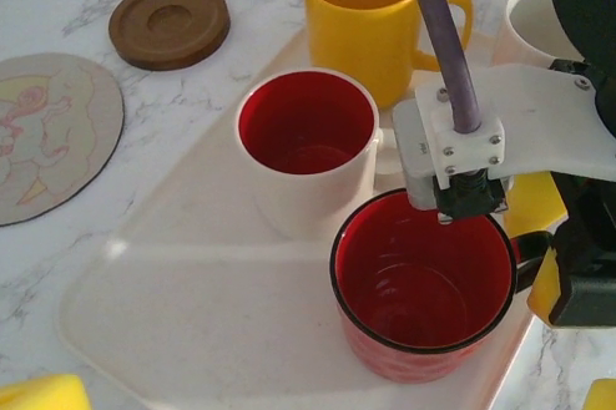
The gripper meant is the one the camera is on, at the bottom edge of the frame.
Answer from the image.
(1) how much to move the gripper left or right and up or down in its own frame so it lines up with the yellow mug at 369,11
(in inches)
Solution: Right 0.7 in, up 2.1 in.
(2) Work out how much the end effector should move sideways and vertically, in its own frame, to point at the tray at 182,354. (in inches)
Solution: Left 3.8 in, down 5.3 in.
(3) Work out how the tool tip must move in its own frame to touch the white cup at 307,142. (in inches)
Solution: Left 0.9 in, down 1.3 in, forward 11.2 in.
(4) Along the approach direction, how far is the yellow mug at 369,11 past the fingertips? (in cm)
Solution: 26.4 cm.
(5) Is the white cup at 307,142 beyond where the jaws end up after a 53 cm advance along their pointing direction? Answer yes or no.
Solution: No.
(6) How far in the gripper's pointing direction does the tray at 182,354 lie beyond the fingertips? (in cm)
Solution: 16.6 cm.
